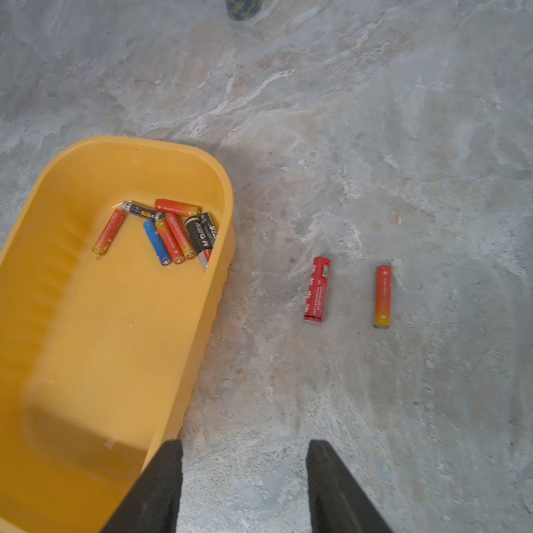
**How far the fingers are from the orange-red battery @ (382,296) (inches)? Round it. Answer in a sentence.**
The separation between the fingertips and the orange-red battery @ (382,296) measures 7 in.

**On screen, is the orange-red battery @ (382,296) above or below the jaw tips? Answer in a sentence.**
The orange-red battery @ (382,296) appears above the jaw tips in the frame.

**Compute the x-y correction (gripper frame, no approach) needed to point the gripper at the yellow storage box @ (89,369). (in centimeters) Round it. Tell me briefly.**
Move the gripper 13 cm left and 9 cm down.

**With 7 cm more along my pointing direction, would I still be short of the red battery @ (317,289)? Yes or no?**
Yes

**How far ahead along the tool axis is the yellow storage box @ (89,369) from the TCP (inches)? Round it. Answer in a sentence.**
The forward offset of the yellow storage box @ (89,369) from the gripper's fingertips along the approach axis is 5 in.

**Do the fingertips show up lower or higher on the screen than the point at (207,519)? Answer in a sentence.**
The fingertips are higher in the photo.

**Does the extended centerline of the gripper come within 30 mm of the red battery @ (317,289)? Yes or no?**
No

